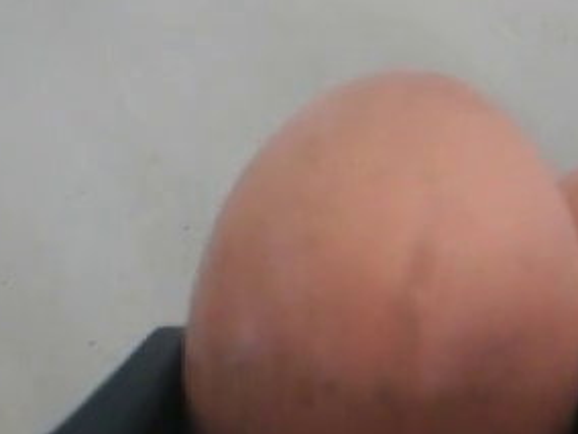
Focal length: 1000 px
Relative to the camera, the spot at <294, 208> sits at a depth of 3.8 in.
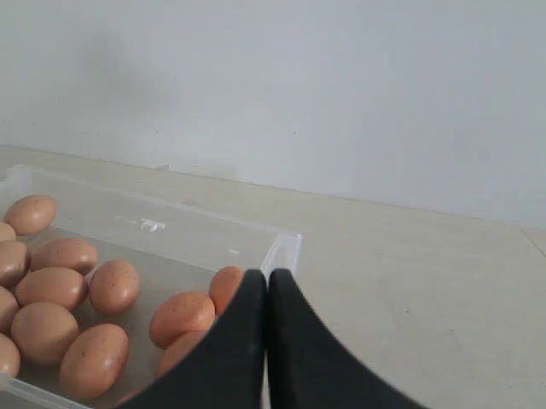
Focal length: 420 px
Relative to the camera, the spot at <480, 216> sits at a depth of 26.6 in.
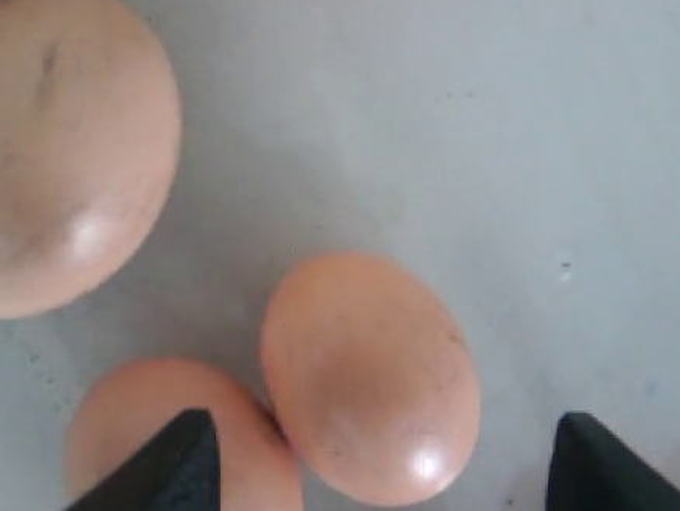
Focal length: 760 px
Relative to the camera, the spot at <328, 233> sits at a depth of 7.2 in.
